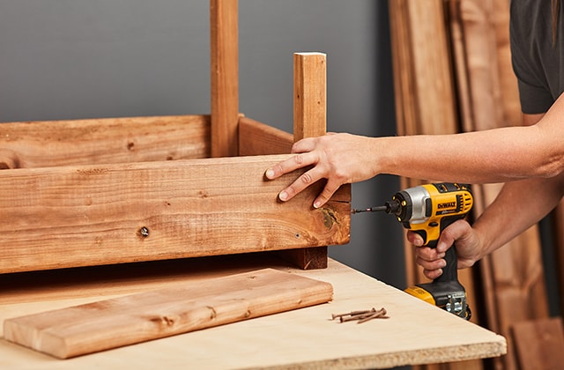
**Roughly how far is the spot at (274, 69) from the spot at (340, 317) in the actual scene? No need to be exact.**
4 feet

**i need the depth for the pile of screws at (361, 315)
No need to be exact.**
6 feet

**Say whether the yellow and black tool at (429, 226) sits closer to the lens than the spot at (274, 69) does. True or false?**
true

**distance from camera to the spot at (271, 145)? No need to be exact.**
7 feet

